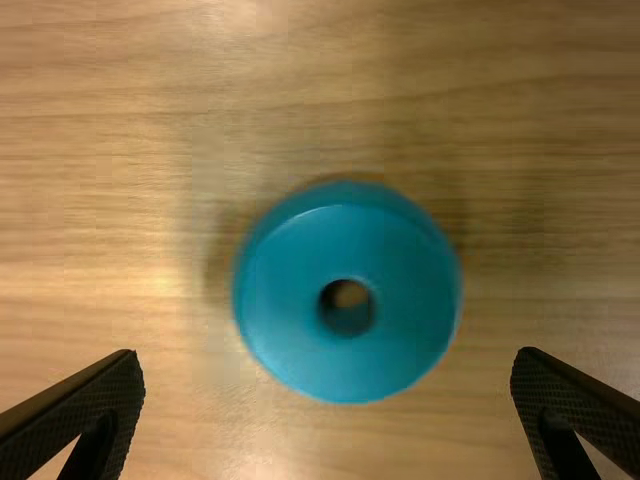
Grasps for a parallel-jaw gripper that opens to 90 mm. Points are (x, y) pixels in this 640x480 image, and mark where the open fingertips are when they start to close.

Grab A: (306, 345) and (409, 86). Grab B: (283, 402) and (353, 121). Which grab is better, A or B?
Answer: B

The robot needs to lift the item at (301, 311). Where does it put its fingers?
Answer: [[203, 287], [489, 283]]

